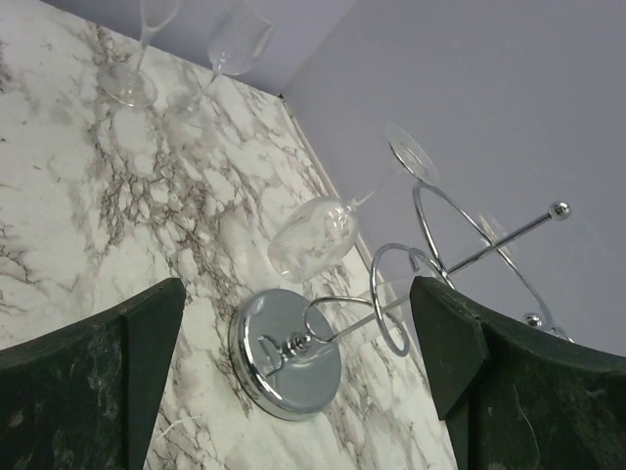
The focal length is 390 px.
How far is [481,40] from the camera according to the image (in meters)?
0.582

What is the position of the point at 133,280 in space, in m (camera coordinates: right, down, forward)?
(-0.169, 0.041, 0.358)

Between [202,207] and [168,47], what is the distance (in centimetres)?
32.9

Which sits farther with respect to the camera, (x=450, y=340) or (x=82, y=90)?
(x=82, y=90)

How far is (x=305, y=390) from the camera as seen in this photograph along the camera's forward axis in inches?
15.68

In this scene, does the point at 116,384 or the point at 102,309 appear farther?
the point at 102,309

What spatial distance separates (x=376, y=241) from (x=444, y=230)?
5.06 inches

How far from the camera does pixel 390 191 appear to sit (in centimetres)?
68.0

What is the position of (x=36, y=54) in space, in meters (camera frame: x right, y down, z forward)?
(-0.312, -0.204, 0.427)

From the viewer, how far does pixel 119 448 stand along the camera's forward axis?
97 mm

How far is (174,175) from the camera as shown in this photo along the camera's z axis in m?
0.469

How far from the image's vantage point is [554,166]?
20.44 inches

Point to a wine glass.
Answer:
(313,237)

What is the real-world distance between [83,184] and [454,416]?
0.393m

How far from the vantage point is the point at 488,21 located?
1.889ft

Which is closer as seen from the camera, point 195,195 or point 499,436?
point 499,436

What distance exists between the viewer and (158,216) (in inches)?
16.49

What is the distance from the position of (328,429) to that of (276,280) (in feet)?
0.598
